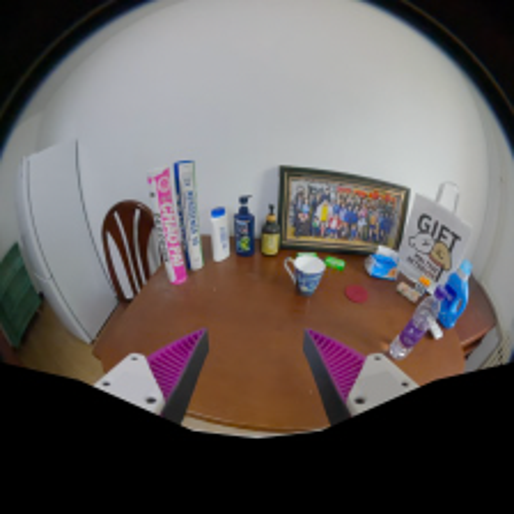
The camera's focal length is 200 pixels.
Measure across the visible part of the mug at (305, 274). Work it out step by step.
Real size: about 11.4 cm
Opposite edges: (305, 258), (305, 294)
Apparent size = 294 - 258 = 36 px
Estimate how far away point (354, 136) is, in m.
0.67
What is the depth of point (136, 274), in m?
1.00
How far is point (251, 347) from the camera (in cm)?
46.0
